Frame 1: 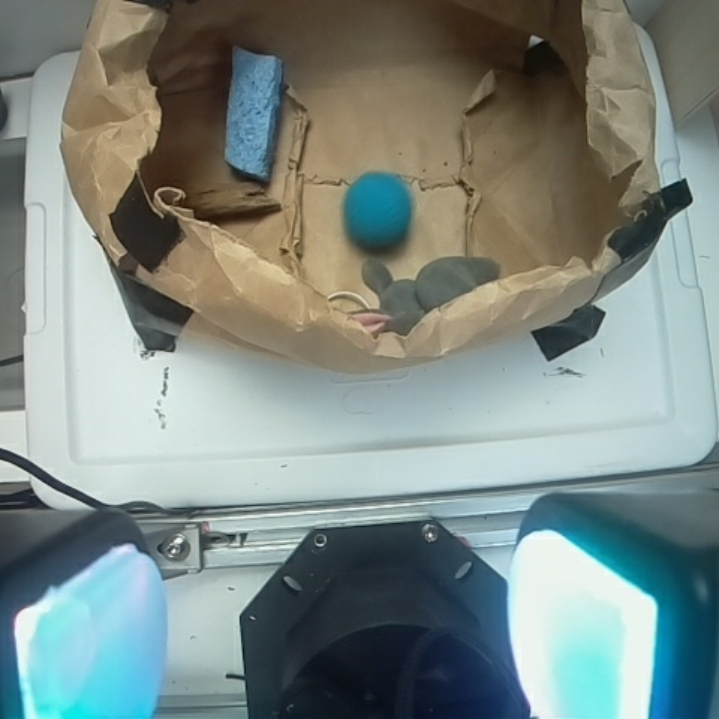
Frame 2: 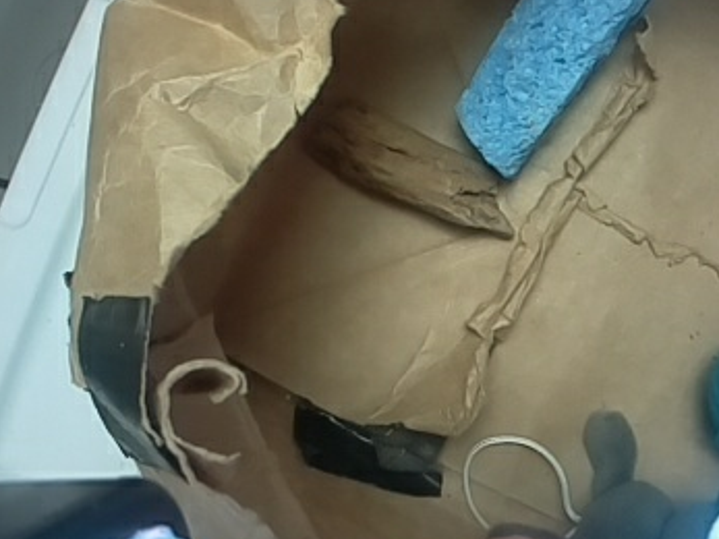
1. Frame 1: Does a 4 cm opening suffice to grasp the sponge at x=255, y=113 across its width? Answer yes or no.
yes
